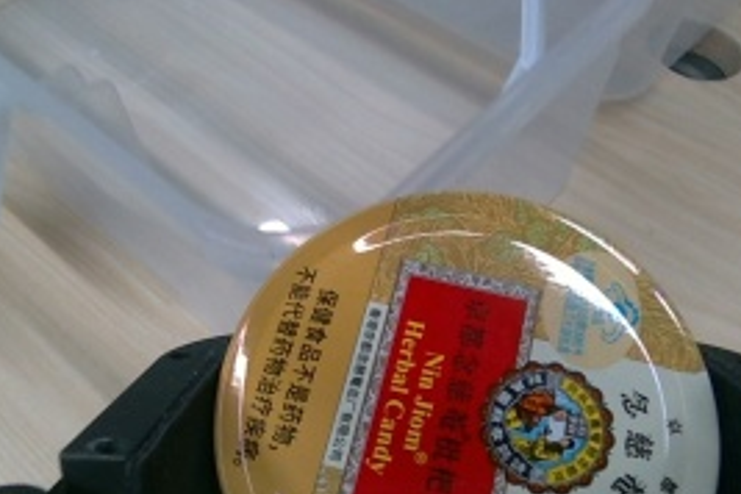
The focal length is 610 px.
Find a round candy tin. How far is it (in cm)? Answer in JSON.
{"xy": [470, 417], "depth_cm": 7.0}
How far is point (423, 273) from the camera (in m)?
0.076
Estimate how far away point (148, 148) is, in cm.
28.3
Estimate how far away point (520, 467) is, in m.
0.068
